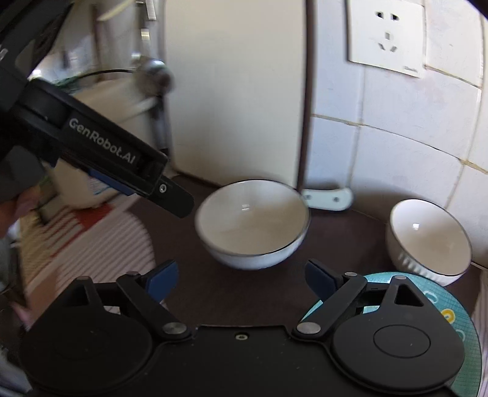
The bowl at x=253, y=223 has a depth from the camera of 27.1 centimetres.
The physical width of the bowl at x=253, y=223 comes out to 11.4 centimetres.
